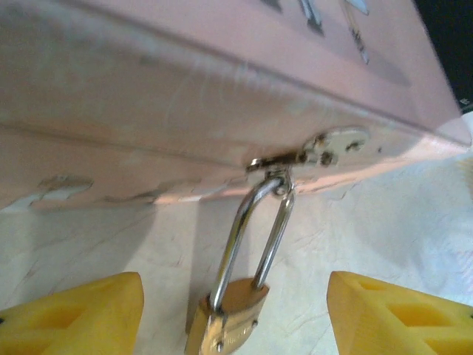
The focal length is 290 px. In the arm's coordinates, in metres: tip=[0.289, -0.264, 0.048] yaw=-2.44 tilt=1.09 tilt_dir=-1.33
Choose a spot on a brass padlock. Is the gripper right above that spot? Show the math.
Brass padlock: pixel (228, 314)
Going straight down, the gripper lands at: (183, 294)
Error right in the image ≈ 0.001 m
Error up in the image ≈ -0.007 m
Image right, in the arm's axes = (cos(yaw), sin(yaw)) = (cos(-2.44), sin(-2.44)) = (-0.764, -0.645)
Image up, in the arm's axes = (-sin(yaw), cos(yaw)) = (0.645, -0.764)
Move = error right * image right + error up * image up = 0.001 * (-0.764, -0.645) + (-0.007) * (0.645, -0.764) = (-0.005, 0.005) m
New position = tip + move = (0.289, -0.264) + (-0.005, 0.005) = (0.284, -0.259) m
Distance to move = sqrt((-0.005)^2 + 0.005^2) = 0.007 m
Lined up (within 0.02 m)? 0.007 < 0.02, so yes
